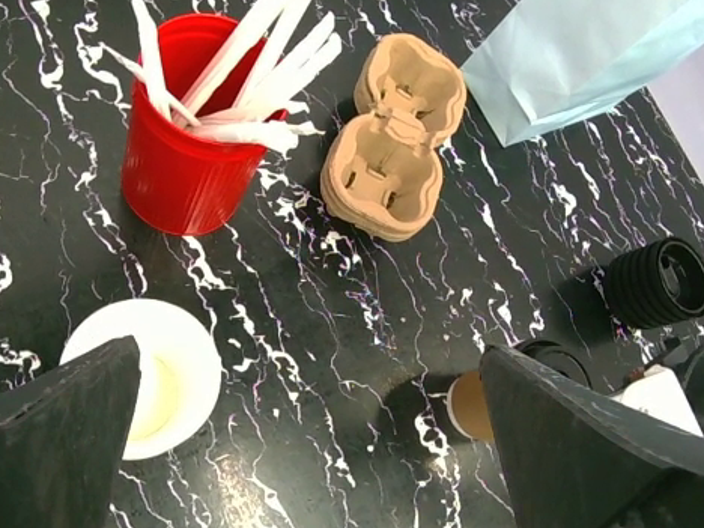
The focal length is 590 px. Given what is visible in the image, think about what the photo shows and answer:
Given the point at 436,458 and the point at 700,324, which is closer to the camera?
the point at 436,458

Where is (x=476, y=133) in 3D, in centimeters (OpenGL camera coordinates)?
(14.3, 15.2, -69.3)

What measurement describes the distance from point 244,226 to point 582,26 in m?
0.37

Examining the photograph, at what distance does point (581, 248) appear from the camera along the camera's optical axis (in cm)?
69.8

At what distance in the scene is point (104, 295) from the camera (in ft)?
1.51

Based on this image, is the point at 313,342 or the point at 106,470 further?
the point at 313,342

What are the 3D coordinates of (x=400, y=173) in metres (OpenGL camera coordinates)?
(0.047, 0.088, -0.580)

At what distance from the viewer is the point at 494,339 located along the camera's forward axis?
0.60 metres

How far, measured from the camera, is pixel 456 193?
65.0 cm

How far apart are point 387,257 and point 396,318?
61 millimetres

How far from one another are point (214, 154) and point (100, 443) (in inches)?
11.49

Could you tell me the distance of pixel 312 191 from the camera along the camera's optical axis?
0.57 meters

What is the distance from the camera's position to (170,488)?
43.4 centimetres

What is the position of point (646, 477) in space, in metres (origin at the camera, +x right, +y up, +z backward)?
(0.039, -0.028, -0.079)

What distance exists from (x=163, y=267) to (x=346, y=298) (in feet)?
0.55

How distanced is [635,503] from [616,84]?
640 mm

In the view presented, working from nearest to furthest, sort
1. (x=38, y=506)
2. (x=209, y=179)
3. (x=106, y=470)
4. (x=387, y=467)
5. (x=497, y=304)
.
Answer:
(x=38, y=506) → (x=106, y=470) → (x=209, y=179) → (x=387, y=467) → (x=497, y=304)

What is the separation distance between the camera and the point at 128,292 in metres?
0.47

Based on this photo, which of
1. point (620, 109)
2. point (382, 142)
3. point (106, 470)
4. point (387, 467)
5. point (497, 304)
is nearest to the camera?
point (106, 470)

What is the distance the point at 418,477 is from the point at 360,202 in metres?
0.25

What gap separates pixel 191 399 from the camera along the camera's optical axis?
1.079ft

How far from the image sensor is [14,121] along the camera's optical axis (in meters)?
0.48
